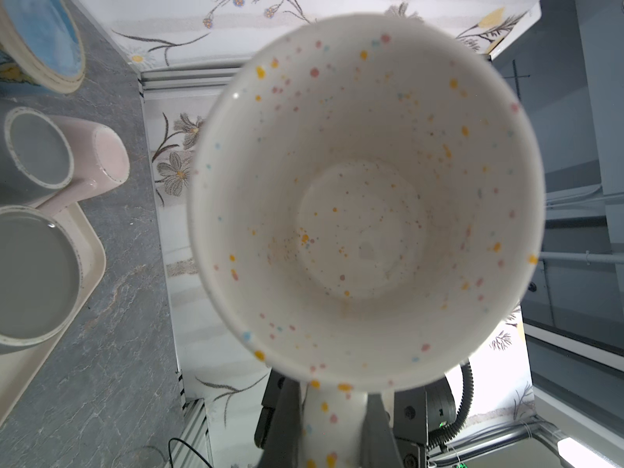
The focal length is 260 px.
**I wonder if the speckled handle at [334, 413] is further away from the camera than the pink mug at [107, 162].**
Nope

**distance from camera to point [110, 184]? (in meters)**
Maybe 0.269 m.

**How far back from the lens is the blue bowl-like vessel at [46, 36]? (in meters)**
I'd say 0.200 m.

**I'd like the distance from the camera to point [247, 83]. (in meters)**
It's roughly 0.064 m from the lens.

